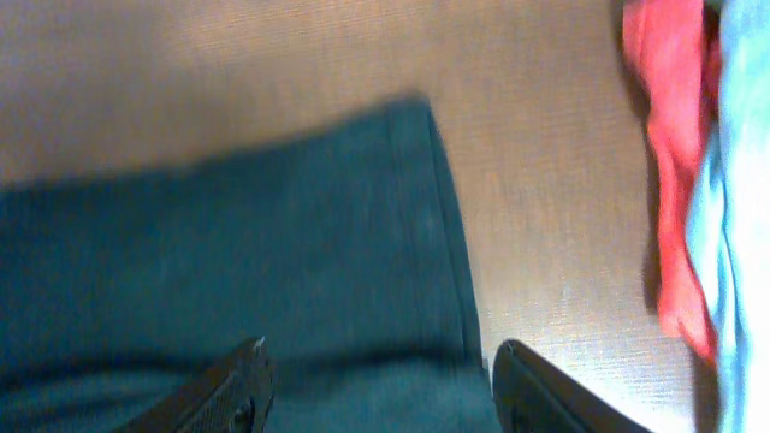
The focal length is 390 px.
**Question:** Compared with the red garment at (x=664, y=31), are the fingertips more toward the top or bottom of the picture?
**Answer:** The fingertips are closer to the bottom edge than the red garment at (x=664, y=31).

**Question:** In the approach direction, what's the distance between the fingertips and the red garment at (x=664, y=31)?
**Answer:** Roughly 17.2 cm ahead of the tips.

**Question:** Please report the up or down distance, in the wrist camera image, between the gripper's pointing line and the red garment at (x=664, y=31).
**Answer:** Target offset 7.5 cm up.

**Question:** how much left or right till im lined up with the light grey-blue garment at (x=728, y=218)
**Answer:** Estimate: 18.3 cm to the right.

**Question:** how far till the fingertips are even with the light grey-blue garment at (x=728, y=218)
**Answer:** Roughly 11.5 cm.

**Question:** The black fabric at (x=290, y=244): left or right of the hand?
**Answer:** Easy: left.

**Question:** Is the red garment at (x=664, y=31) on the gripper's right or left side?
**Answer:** Hmm, right.

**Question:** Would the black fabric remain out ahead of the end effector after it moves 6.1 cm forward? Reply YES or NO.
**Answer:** YES

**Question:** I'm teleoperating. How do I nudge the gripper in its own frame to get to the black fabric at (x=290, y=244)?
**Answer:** It's 5.7 cm to the left, 4.6 cm down and 14.0 cm forward.

